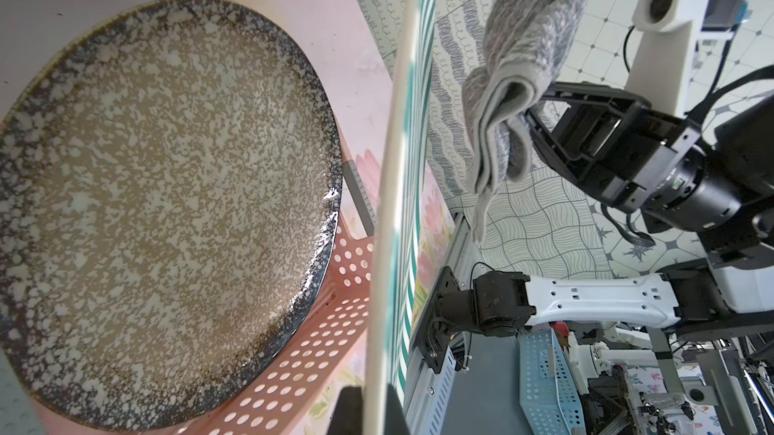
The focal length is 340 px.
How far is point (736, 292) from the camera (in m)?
0.325
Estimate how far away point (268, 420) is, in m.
0.233
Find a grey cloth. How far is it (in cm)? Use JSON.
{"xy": [516, 64], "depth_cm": 21.6}
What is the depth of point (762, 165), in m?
0.248
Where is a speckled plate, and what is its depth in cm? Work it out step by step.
Position in the image: (161, 189)
Endpoints: (159, 0), (159, 427)
Size in pixels = 427 - 0 = 427 px
Physical size ≈ 23.6 cm
Distance = focal length · physical size / size in pixels = 340 · 23.6 / 427 = 18.8 cm
